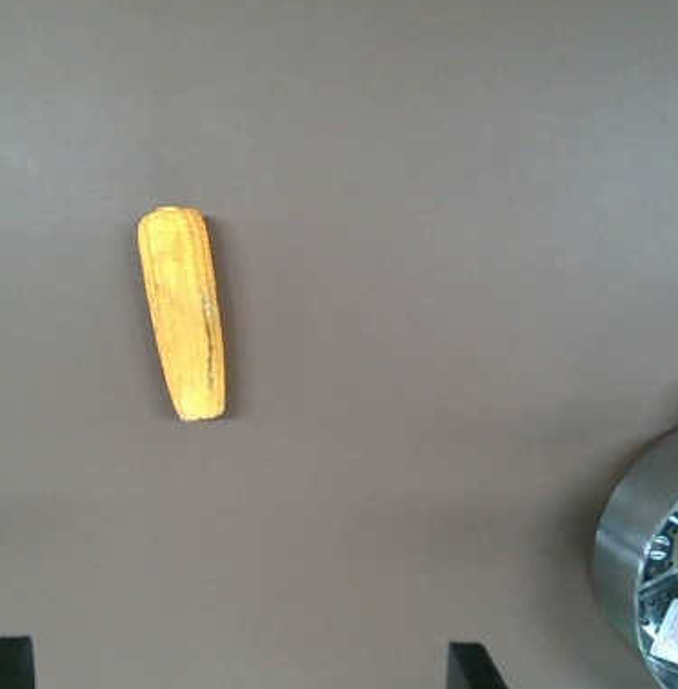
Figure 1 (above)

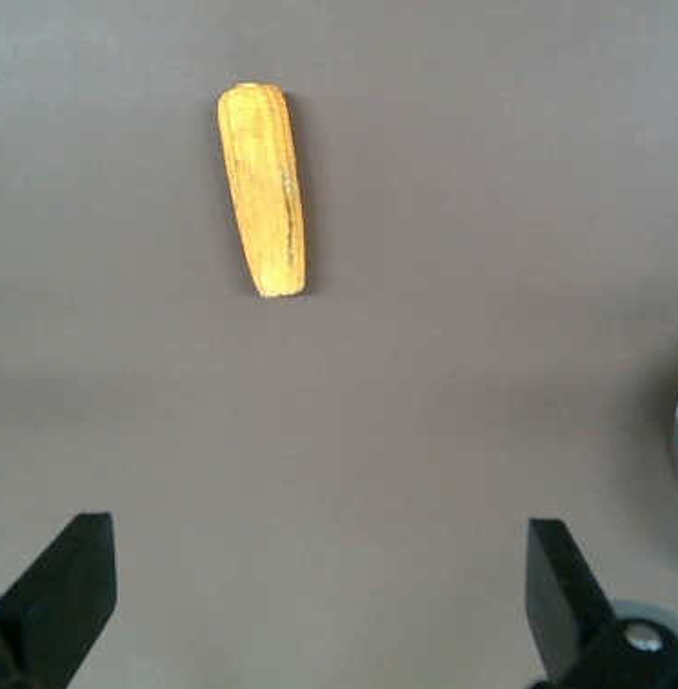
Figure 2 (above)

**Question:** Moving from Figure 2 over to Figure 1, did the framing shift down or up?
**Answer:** up

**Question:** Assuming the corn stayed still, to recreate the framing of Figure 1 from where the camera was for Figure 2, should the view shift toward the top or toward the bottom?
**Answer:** toward the top

